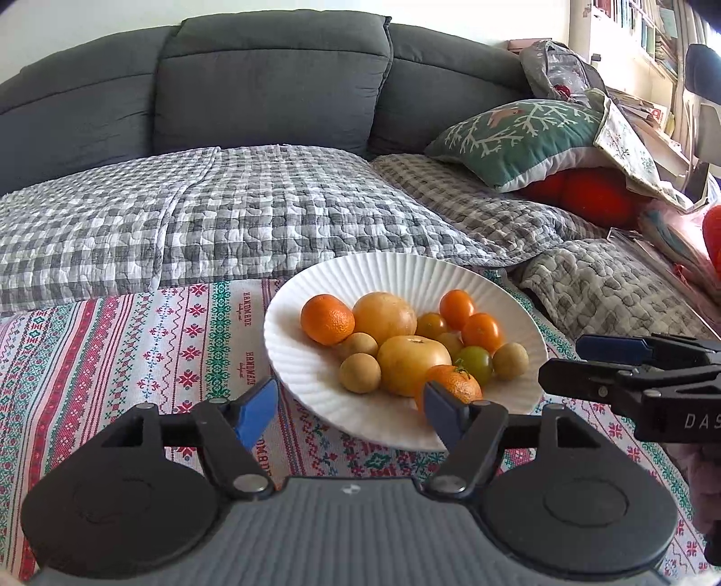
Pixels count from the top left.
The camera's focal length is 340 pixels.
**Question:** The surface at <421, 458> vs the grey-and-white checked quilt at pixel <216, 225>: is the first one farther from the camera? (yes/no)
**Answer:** no

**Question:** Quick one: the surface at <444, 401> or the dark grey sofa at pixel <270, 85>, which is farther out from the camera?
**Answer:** the dark grey sofa at pixel <270, 85>

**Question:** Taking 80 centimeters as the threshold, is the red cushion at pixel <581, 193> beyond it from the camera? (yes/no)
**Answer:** no

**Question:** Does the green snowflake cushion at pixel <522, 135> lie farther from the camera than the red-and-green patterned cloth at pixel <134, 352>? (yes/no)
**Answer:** yes

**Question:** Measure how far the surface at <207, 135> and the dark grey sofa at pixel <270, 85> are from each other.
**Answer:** 18.8 centimeters

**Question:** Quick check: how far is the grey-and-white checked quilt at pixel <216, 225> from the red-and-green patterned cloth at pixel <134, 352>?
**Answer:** 16.1 centimeters

